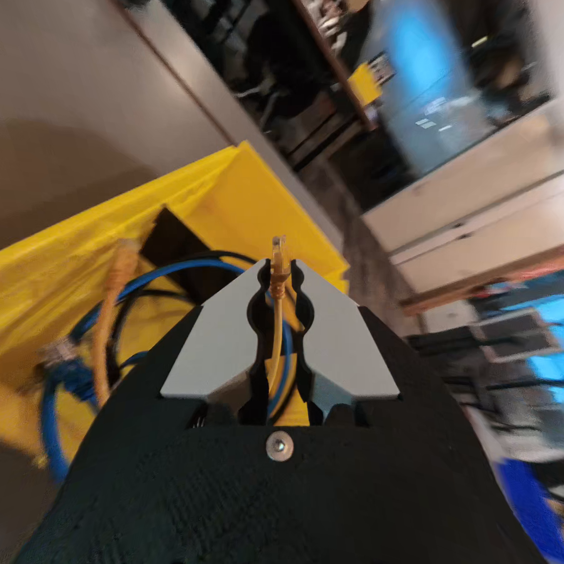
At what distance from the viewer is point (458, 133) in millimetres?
3091

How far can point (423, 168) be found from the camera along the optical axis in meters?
3.434

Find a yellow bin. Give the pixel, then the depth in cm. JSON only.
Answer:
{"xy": [231, 195], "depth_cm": 30.9}

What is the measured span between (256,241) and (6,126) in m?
0.252

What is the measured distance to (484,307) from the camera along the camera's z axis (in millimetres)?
3789

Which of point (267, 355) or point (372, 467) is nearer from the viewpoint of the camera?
point (372, 467)

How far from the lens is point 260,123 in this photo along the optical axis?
89.52 inches

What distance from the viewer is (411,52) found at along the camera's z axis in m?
2.723

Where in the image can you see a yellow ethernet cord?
[279,259]

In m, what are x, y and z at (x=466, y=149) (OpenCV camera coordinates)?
(2.457, -1.771, 3.159)

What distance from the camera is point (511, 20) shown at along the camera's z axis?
2429 millimetres

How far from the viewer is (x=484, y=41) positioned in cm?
255.1

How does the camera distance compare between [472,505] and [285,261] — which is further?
[285,261]

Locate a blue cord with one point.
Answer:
[49,412]

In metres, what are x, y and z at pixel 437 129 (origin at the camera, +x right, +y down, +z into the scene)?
(2.046, -2.008, 3.113)

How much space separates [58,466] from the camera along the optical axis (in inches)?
4.09

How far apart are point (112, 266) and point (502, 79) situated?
170.47 inches

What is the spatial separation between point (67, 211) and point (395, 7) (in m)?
3.972

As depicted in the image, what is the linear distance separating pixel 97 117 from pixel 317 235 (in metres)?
0.287

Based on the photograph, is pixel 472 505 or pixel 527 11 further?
pixel 527 11
